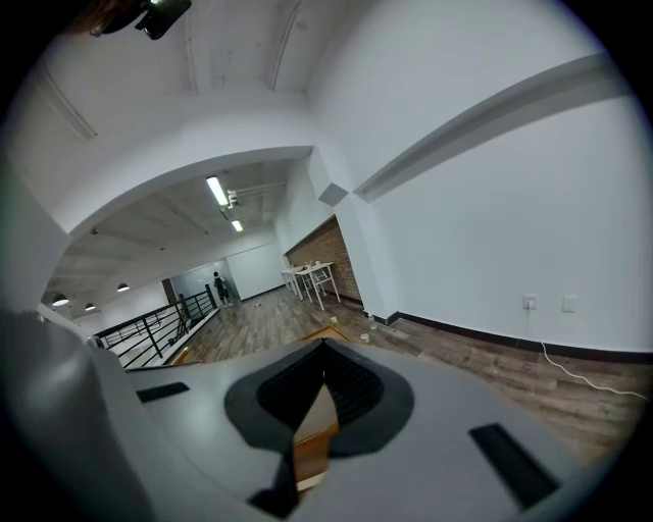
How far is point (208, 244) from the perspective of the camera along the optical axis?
4.920 meters

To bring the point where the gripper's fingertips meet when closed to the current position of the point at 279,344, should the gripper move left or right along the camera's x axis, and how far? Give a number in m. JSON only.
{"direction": "left", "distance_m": 0.608}

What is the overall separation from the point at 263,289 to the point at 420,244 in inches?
221.26

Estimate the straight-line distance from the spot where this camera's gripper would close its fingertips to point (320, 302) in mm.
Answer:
2579

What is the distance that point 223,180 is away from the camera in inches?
108.96

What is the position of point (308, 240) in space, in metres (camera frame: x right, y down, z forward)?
(-0.373, -0.562, 3.523)

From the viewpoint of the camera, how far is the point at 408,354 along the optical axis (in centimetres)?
105.4

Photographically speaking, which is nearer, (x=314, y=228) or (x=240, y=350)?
(x=240, y=350)

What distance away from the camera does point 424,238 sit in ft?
3.581

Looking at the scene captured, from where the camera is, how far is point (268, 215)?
552.8cm

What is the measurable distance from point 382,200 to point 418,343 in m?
1.326

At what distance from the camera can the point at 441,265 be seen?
103.0 cm

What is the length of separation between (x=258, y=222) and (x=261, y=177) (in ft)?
9.004

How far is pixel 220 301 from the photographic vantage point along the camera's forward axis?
201.17 inches

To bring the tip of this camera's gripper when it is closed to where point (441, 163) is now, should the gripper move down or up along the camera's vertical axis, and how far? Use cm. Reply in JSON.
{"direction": "up", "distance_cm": 72.1}

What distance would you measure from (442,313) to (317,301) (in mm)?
2417

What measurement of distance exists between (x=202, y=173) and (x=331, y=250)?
2.133 meters

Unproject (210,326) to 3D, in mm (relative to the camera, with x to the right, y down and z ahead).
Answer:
(-3227, 1766, 3628)

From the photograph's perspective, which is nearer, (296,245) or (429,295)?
(429,295)

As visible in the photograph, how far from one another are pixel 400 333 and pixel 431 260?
753 mm

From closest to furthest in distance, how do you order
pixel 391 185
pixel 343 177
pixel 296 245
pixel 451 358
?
pixel 451 358 → pixel 391 185 → pixel 343 177 → pixel 296 245

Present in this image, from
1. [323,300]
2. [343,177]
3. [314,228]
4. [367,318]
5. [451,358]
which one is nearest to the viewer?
[451,358]

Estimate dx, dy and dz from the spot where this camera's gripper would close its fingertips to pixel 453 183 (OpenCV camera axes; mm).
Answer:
(834, -577, 651)

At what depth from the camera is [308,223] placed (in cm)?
288.2

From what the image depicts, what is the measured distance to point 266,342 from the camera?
205.2 cm

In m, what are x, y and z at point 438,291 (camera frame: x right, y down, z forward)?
(0.938, 0.221, 1.105)
